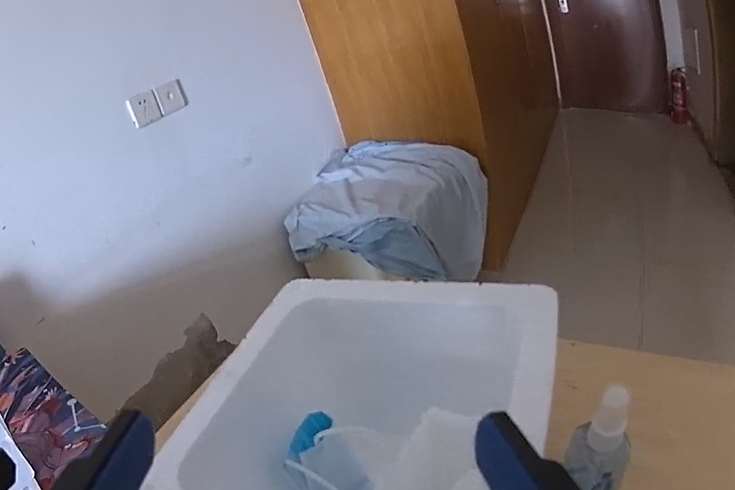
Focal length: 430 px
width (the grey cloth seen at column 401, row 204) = 26 inches
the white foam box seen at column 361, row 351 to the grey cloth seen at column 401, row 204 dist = 41 inches
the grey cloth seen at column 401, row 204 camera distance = 49 inches
